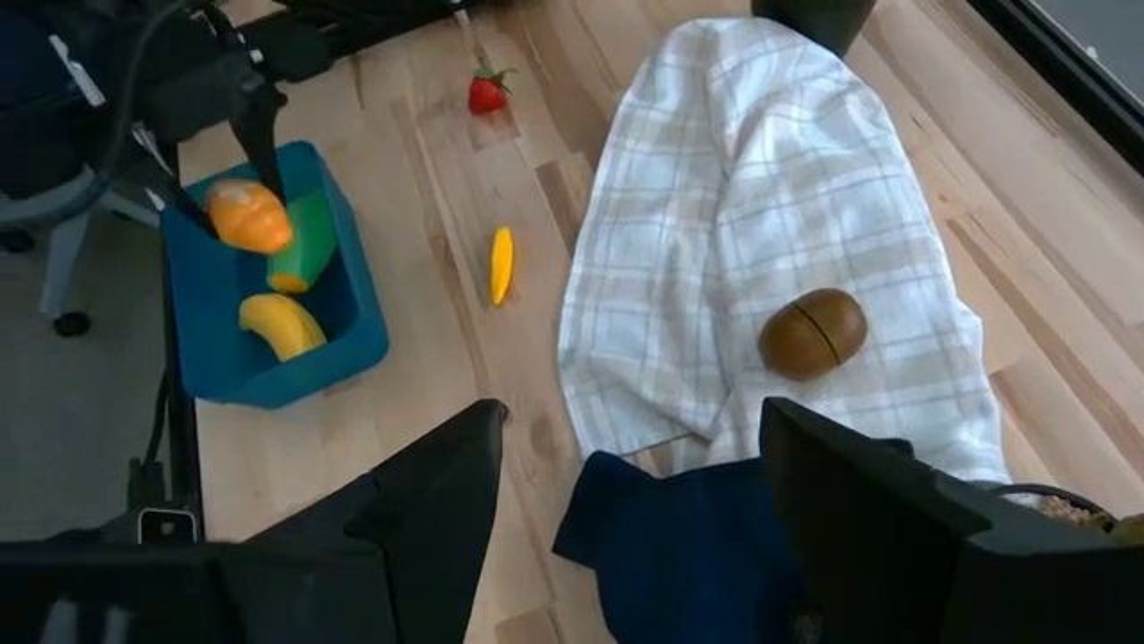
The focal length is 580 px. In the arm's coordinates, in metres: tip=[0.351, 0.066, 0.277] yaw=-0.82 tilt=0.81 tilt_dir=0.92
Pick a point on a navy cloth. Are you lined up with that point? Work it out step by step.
Navy cloth: pixel (676, 537)
Spot straight below the gripper: (675, 534)
Offset right in the image ≈ 0.001 m
Offset up in the image ≈ -0.002 m
Image right, in the arm's axes = (cos(yaw), sin(yaw)) = (cos(-0.82), sin(-0.82)) = (0.682, -0.731)
Image up, in the arm's axes = (-sin(yaw), cos(yaw)) = (0.731, 0.682)
Move = offset right · image right + offset up · image up = 0.001 · (0.682, -0.731) + (-0.002) · (0.731, 0.682) = (-0.001, -0.002) m
Goal = tip + move = (0.351, 0.066) + (-0.001, -0.002) = (0.350, 0.064) m
Distance to move = √((-0.001)² + (-0.002)²) = 0.002 m
Lined up (within 0.02 m)? 0.002 < 0.02, so yes
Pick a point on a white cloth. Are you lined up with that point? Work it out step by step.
White cloth: pixel (757, 206)
Spot straight below the gripper: (675, 534)
Offset right in the image ≈ 0.073 m
Offset up in the image ≈ 0.230 m
Image right, in the arm's axes = (cos(yaw), sin(yaw)) = (cos(-0.82), sin(-0.82)) = (0.682, -0.731)
Image up, in the arm's axes = (-sin(yaw), cos(yaw)) = (0.731, 0.682)
Move = offset right · image right + offset up · image up = 0.073 · (0.682, -0.731) + 0.230 · (0.731, 0.682) = (0.218, 0.103) m
Goal = tip + move = (0.351, 0.066) + (0.218, 0.103) = (0.569, 0.169) m
Distance to move = √(0.218² + 0.103²) = 0.241 m
Lined up (within 0.02 m)? 0.241 ≥ 0.02, so no
